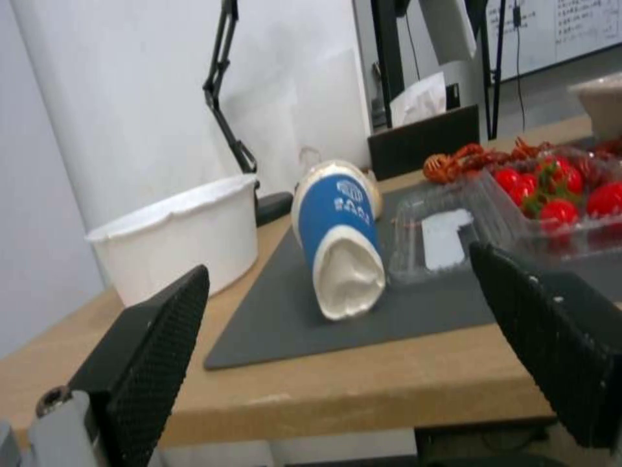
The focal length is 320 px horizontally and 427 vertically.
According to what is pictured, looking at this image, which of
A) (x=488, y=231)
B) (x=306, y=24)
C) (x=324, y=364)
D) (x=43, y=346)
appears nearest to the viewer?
(x=324, y=364)

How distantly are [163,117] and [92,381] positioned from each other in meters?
0.958

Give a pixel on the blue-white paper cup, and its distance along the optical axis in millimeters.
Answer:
[340,237], 242 millimeters

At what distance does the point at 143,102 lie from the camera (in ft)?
2.964

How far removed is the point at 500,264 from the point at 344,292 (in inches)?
6.45

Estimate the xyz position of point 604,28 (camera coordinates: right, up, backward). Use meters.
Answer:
(2.015, 1.076, -2.168)

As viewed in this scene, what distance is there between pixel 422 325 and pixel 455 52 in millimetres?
1364

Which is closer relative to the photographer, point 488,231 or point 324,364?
point 324,364

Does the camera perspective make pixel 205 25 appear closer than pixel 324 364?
No

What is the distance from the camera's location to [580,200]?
286 millimetres

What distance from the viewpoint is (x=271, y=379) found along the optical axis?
0.233 metres

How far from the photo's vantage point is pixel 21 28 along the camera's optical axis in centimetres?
92.3

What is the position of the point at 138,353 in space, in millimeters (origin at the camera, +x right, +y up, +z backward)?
(-42, -21, -76)

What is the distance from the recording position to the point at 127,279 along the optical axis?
0.375 metres

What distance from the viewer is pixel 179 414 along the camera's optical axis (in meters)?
0.232

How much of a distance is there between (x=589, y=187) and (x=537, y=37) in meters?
2.549

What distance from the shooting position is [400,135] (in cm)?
68.0

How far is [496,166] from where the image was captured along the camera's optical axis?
468mm
